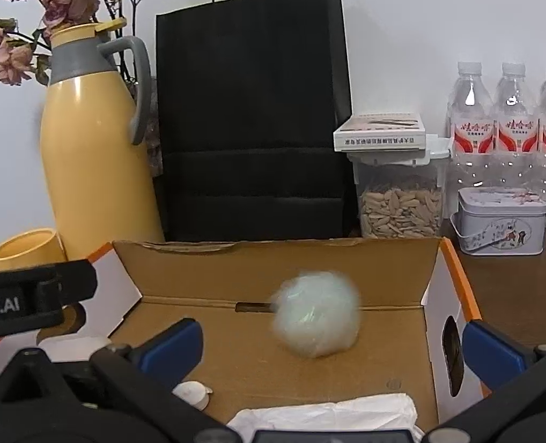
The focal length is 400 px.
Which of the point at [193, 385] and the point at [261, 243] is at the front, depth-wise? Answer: point at [193, 385]
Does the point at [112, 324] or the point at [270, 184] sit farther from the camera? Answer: point at [270, 184]
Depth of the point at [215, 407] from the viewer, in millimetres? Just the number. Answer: 259
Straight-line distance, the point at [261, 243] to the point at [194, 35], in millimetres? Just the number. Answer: 310
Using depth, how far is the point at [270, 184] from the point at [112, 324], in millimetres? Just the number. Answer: 255
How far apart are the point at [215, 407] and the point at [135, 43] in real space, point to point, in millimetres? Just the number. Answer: 374
